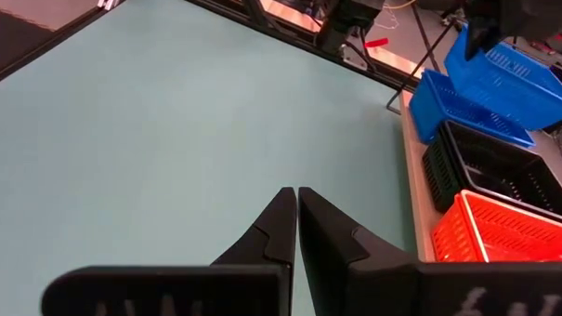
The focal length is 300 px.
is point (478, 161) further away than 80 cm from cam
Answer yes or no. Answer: No
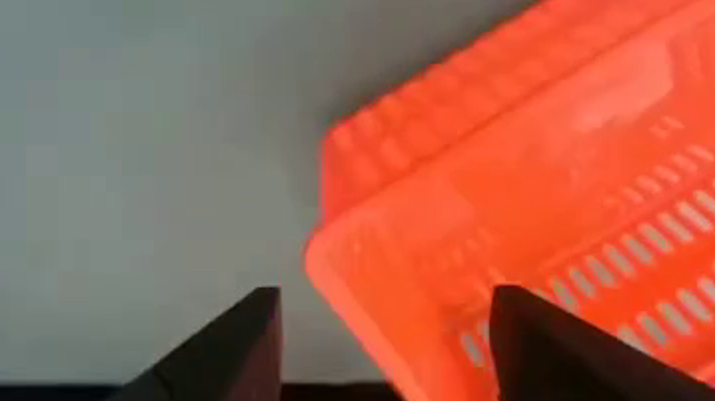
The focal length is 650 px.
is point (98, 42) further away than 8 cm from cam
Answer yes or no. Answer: Yes
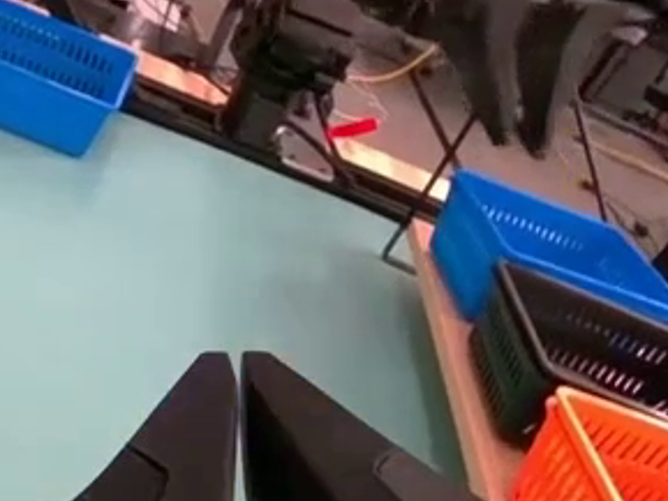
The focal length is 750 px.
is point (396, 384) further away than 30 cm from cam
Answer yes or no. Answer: Yes
